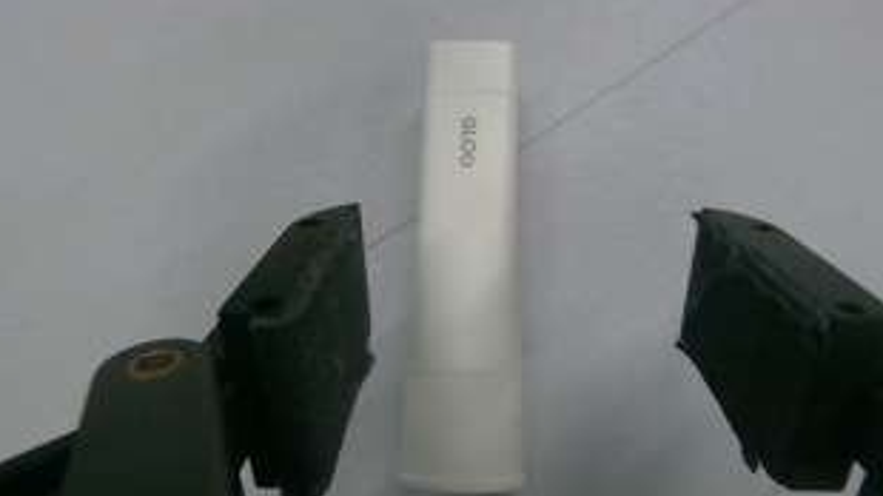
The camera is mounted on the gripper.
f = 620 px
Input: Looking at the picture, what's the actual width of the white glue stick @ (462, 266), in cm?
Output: 2.0 centimetres
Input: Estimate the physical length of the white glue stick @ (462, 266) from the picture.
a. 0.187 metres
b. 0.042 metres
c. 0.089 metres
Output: c
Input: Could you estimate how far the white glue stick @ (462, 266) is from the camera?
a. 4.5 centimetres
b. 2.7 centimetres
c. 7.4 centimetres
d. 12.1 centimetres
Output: d
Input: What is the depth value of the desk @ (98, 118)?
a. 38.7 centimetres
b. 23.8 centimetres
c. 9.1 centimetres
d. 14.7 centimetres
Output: d
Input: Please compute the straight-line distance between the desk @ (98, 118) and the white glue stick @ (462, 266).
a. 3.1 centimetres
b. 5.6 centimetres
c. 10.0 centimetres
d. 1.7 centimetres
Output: c
